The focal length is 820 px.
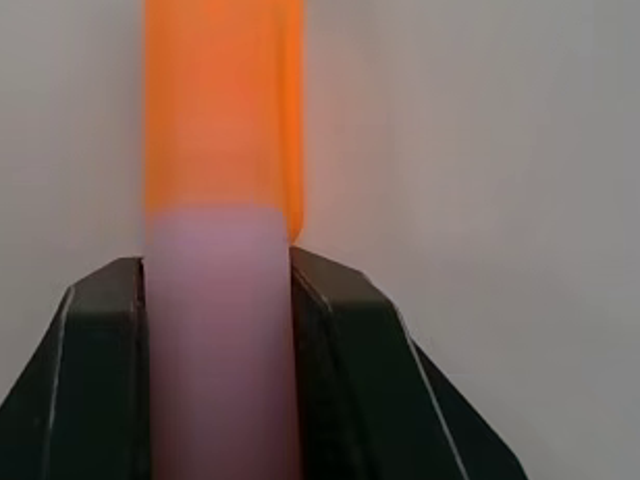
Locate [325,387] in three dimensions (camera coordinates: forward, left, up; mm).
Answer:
(73, 0, -13)

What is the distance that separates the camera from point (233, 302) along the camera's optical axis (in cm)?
8.2

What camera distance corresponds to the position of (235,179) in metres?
0.088

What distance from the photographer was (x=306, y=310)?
0.083 meters

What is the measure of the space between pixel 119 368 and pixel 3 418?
0.011m

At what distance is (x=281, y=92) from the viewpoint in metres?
0.098

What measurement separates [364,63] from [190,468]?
59 mm

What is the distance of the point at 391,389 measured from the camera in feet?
0.229

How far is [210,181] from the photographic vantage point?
0.286 feet

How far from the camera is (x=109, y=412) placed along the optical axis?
62 millimetres

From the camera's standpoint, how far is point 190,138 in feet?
0.293

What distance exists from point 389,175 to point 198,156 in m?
0.029

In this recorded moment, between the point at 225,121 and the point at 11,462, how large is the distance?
0.044m

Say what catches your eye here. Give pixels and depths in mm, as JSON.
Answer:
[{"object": "pink-and-orange marker", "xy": [221, 109], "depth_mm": 90}]

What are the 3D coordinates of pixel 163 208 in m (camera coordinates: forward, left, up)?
(0.088, 0.017, 0.003)
